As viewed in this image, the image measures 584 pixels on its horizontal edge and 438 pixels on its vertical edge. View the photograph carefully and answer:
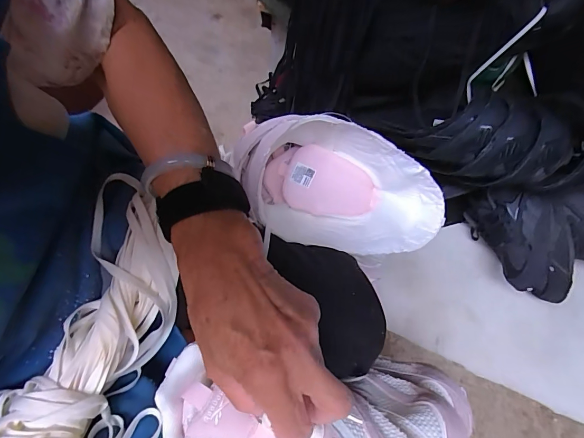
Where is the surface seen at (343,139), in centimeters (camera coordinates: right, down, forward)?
(5.8, -9.0, 40.3)

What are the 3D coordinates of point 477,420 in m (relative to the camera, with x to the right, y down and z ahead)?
(0.333, 0.361, 0.650)

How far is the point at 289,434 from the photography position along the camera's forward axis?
8.10 inches

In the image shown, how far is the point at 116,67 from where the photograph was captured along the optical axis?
25.3 centimetres

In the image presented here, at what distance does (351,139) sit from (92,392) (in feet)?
1.125

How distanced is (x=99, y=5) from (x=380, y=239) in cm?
32.3

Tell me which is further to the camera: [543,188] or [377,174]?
[543,188]

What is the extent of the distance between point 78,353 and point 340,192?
30.1cm

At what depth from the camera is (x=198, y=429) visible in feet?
0.816

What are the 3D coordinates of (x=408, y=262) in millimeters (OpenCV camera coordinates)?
(246, 91, 761)

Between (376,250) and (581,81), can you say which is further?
(581,81)

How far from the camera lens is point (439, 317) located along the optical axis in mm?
732

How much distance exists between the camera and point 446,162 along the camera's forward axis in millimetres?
649

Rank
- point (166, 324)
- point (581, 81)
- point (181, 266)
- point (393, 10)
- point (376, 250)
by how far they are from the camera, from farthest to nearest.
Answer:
point (581, 81), point (393, 10), point (376, 250), point (166, 324), point (181, 266)

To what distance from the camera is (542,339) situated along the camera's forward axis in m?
0.700

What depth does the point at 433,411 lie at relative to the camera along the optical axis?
29.6 cm

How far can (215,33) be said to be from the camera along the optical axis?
1.007 metres

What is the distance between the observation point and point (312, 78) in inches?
28.89

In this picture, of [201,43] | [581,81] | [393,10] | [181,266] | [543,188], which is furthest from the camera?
[201,43]

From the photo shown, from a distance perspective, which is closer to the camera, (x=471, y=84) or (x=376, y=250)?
(x=376, y=250)

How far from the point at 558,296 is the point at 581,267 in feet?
0.501

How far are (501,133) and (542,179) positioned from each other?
0.384ft

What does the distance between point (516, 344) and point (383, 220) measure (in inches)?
19.55
